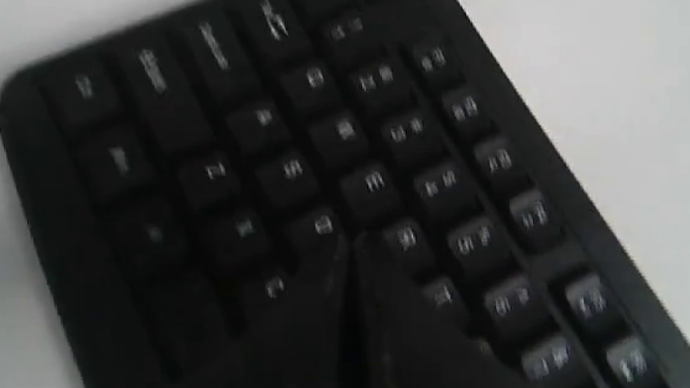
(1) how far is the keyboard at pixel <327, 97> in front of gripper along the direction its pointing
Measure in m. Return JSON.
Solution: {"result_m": 0.071}
